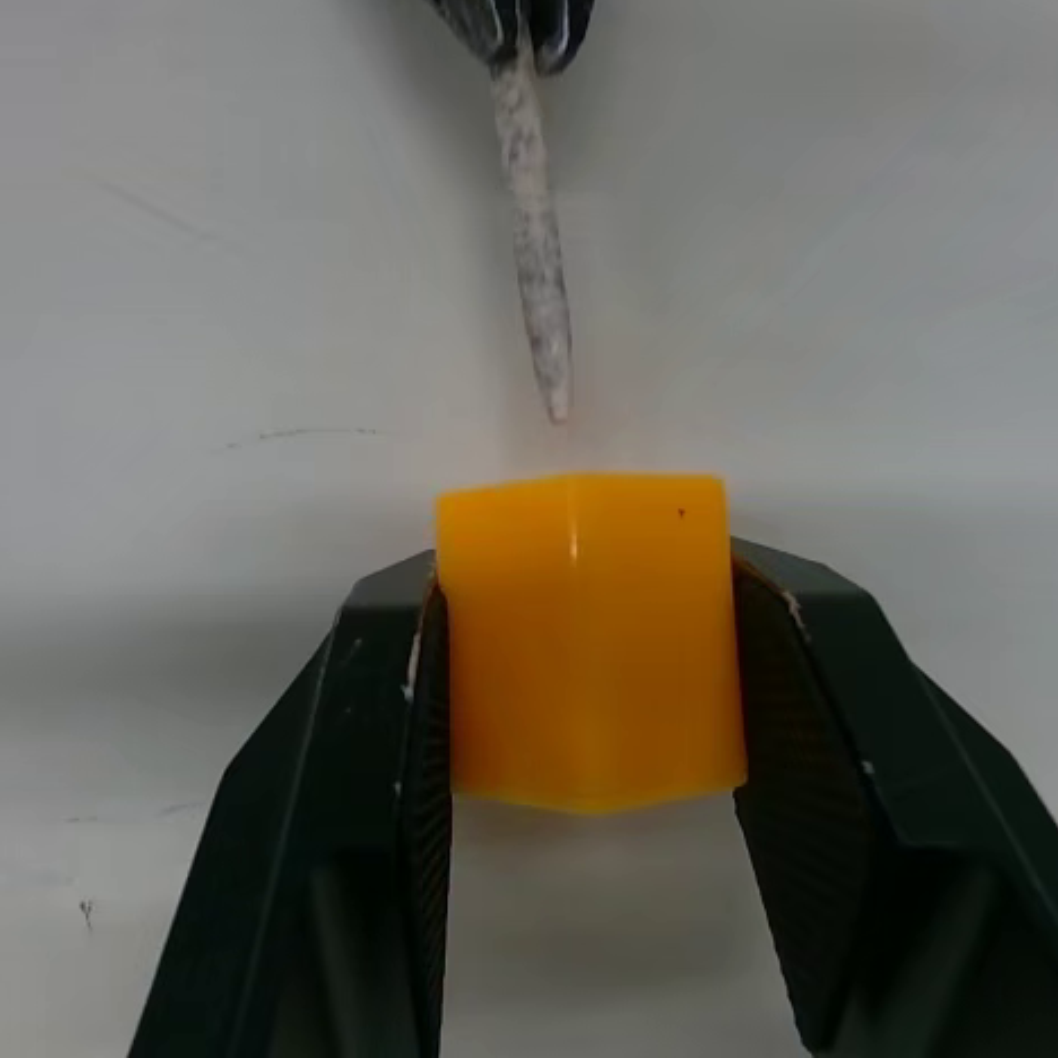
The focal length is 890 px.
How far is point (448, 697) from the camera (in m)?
0.085
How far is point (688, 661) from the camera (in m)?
0.080
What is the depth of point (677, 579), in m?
0.081
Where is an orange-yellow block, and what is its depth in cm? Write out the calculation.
Pixel: (582, 582)
Edge pixels: (577, 475), (602, 811)
Apparent size = √((602 − 577)² + (811 − 475)²) = 337 px
True size ≈ 2.9 cm
Depth = focal length × true size / apparent size = 890 × 2.9 / 337 = 7.7 cm
